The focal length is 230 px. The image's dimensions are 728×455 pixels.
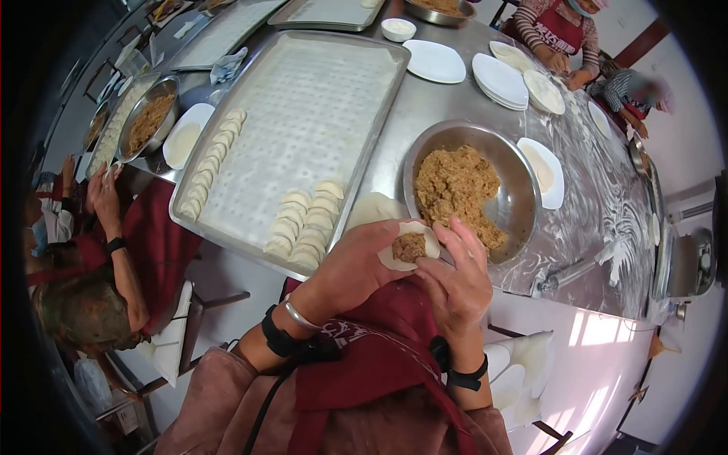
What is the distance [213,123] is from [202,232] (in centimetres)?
25.7

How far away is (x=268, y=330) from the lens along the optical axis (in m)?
0.235

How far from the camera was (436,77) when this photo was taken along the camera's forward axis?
48.8 cm

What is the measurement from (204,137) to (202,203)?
0.507 ft

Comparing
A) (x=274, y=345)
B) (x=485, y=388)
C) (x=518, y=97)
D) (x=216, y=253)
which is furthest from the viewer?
(x=216, y=253)

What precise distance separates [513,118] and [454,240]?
0.519m

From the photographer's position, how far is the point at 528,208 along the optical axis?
0.403 metres

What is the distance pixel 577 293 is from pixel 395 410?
628 mm

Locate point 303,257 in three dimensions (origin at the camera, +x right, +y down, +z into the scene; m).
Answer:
(-0.125, 0.049, 0.390)

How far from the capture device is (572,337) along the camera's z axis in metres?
1.142

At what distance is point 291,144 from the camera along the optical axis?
1.432ft

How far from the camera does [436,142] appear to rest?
429 millimetres

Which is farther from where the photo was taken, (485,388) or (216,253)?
(216,253)

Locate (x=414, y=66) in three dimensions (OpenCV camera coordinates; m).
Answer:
(0.099, -0.421, 0.486)

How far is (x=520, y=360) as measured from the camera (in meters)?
0.530

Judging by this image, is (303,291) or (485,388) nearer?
(303,291)

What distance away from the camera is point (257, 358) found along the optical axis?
8.84 inches

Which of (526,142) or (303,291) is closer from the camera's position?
(303,291)

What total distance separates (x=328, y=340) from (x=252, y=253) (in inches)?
8.11

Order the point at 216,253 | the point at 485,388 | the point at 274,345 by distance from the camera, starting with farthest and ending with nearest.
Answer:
the point at 216,253 > the point at 485,388 > the point at 274,345

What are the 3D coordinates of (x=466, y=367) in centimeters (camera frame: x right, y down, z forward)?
(12.2, 18.5, 25.7)

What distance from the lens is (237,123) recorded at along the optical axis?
1.365ft

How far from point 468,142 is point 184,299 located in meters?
0.871
